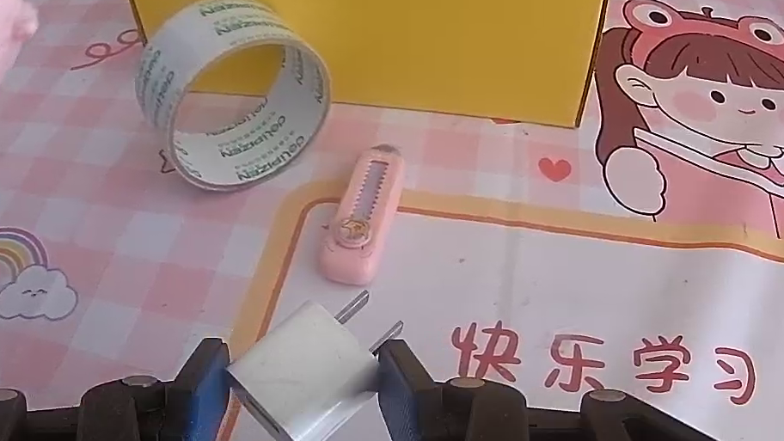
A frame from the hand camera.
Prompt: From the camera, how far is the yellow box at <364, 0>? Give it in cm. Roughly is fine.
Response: 29 cm.

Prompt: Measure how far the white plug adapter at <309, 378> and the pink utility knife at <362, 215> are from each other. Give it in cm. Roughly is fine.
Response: 16 cm.

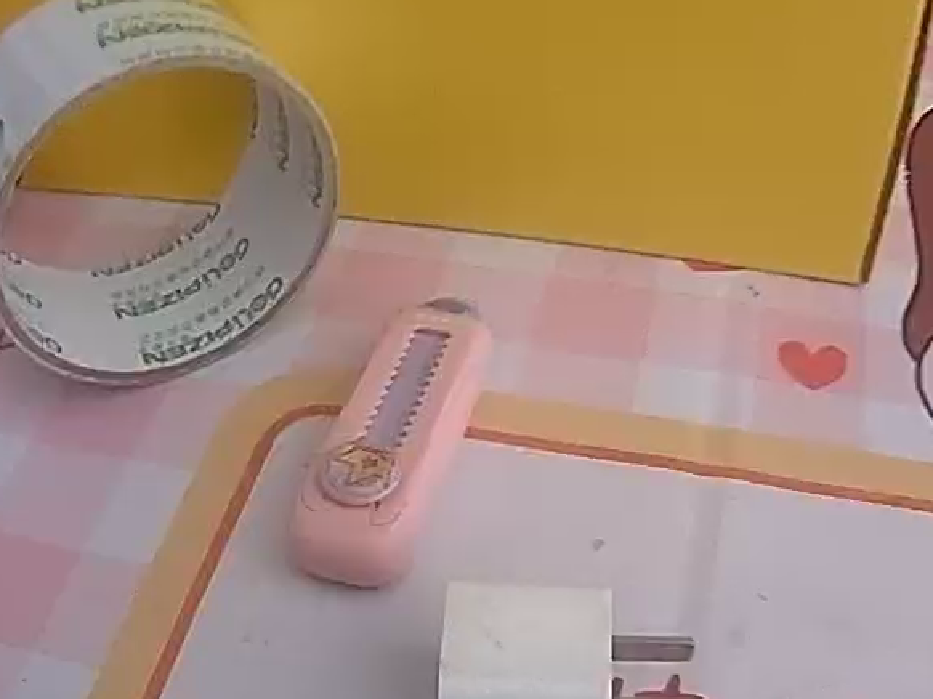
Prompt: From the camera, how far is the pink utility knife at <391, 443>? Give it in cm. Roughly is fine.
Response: 24 cm.

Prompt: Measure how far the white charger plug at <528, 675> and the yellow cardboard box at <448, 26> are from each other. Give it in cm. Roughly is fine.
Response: 15 cm.

